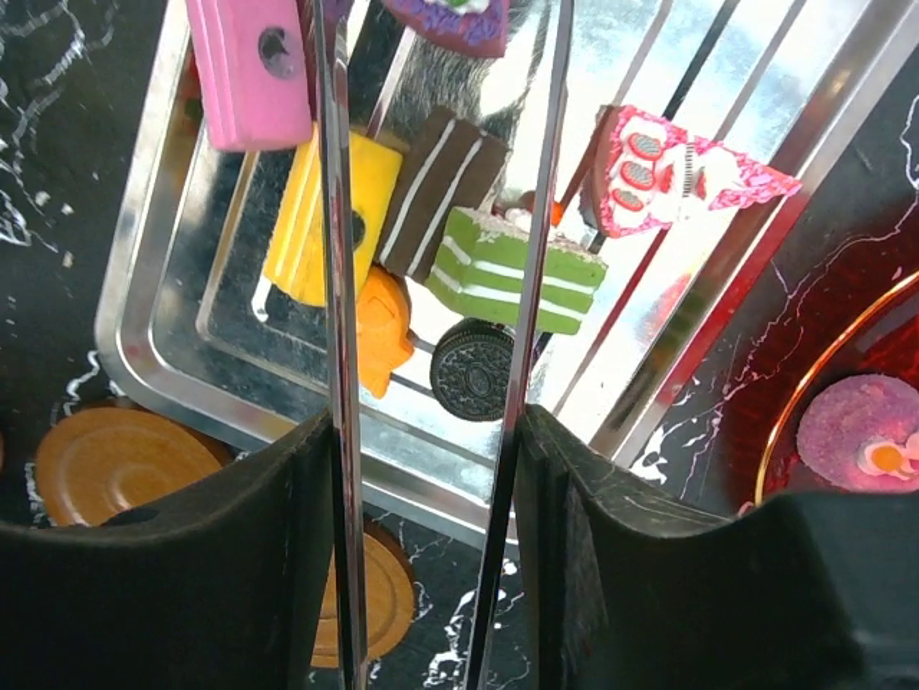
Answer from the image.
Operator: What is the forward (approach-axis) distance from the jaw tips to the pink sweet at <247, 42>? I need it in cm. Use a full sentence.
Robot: The pink sweet at <247, 42> lies ahead of the gripper tips, along the gripper axis, by 12.0 cm.
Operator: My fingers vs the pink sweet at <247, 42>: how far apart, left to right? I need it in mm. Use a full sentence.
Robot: To be in line with the pink sweet at <247, 42>, the fingertips should slide 62 mm to the left.
